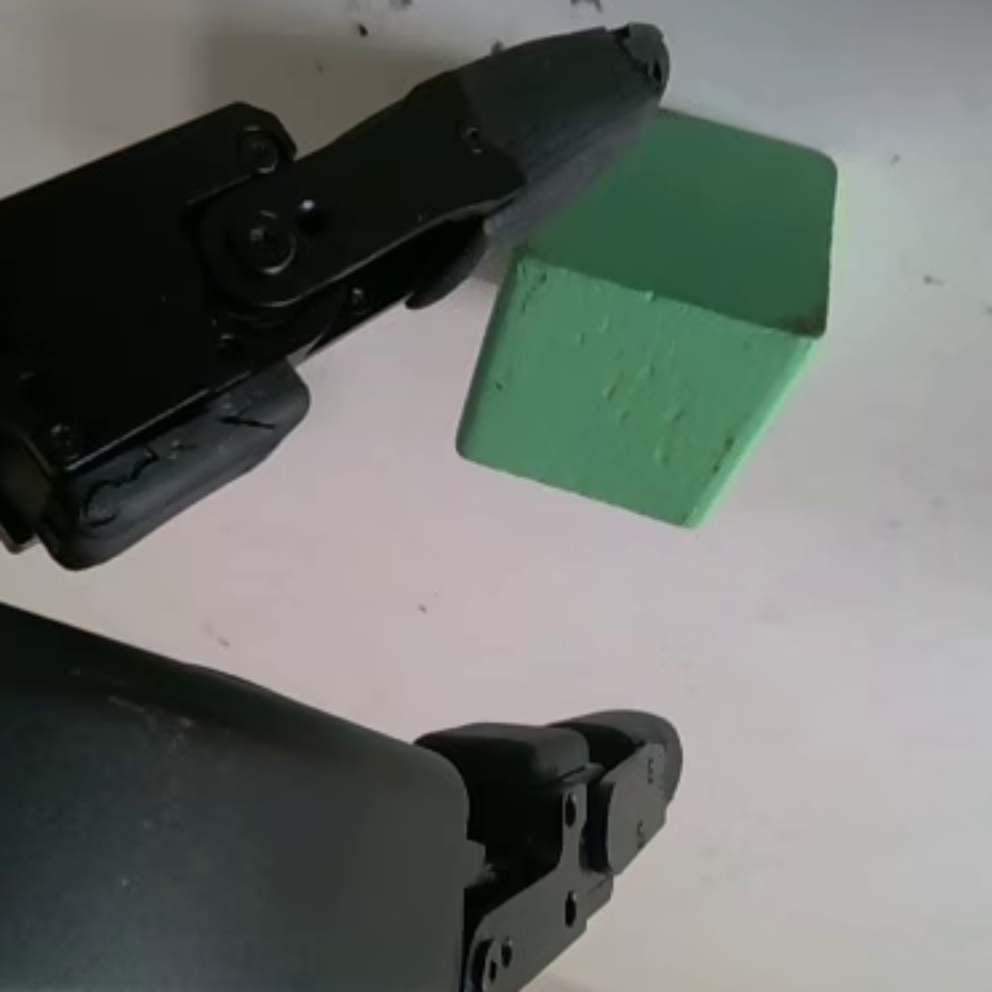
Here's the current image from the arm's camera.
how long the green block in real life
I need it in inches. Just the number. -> 2.6
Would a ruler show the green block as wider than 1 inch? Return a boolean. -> True
